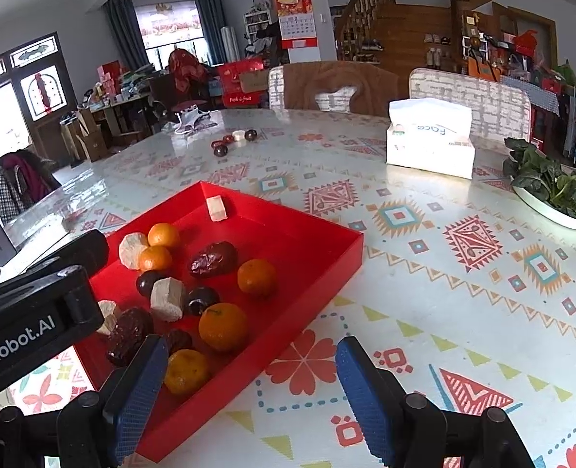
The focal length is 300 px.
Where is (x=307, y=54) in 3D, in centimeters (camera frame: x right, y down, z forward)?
(22.4, -162.5, 235.5)

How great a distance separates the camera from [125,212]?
422 mm

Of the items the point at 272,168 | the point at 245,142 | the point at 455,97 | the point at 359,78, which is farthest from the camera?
the point at 359,78

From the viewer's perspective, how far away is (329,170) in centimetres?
44.4

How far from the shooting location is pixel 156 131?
3.412 meters

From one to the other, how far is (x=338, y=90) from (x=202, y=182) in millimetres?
734

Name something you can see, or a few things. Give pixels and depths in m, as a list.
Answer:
- tray [303,247]: 0.294 m
- date [213,258]: 0.260 m
- tissue box [430,140]: 0.389 m
- mandarin [223,326]: 0.191 m

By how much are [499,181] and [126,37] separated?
6288 mm

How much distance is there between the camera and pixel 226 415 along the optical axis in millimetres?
165

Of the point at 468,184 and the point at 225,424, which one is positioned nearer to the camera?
the point at 225,424

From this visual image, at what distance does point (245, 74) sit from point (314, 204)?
2719 mm

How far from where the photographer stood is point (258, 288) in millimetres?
232

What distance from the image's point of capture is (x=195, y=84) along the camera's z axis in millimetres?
3318

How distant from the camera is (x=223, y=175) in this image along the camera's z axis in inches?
18.73

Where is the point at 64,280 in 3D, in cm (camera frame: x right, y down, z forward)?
(-6.1, 1.2, 6.5)

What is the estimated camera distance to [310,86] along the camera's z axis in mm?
943

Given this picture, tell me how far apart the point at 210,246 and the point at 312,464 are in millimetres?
202

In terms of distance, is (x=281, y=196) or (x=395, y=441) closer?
(x=395, y=441)
